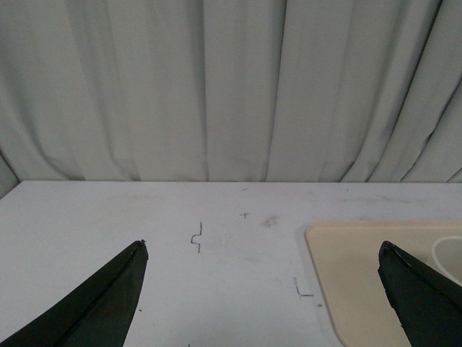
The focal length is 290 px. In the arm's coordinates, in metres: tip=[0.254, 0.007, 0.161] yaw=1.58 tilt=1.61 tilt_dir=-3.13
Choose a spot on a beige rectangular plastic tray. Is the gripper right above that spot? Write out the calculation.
Beige rectangular plastic tray: at (343, 247)
Spot straight below the gripper: below the picture
Error right in the picture ≈ 0.174 m
Error up in the picture ≈ 0.266 m
Picture right, in the arm's axes = (cos(yaw), sin(yaw)) = (cos(1.58), sin(1.58)) = (-0.009, 1.000)
Picture up, in the arm's axes = (-sin(yaw), cos(yaw)) = (-1.000, -0.009)
Move = error right * picture right + error up * picture up = 0.174 * (-0.009, 1.000) + 0.266 * (-1.000, -0.009) = (-0.268, 0.172) m
Goal = tip + move = (0.254, 0.007) + (-0.268, 0.172) = (-0.014, 0.179) m
Length of the move = sqrt((-0.268)^2 + 0.172^2) = 0.318 m
Lined up (within 0.02 m)? 0.318 >= 0.02, so no
